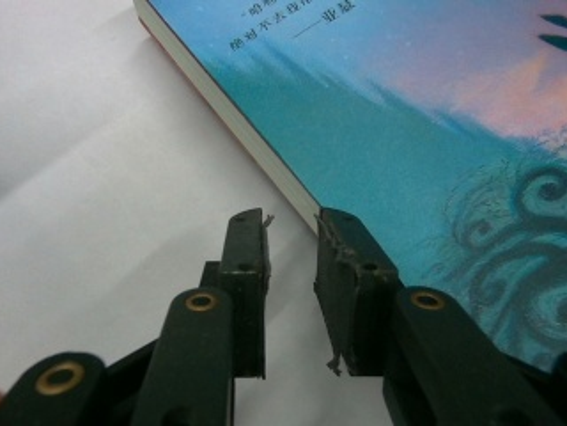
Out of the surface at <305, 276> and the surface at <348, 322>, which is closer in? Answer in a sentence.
The surface at <348, 322> is the nearer one.
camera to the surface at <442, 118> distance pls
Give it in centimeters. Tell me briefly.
Around 11.5 centimetres.
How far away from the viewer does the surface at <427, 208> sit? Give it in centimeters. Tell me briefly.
Roughly 10.3 centimetres from the viewpoint.
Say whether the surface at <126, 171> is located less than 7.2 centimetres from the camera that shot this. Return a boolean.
false
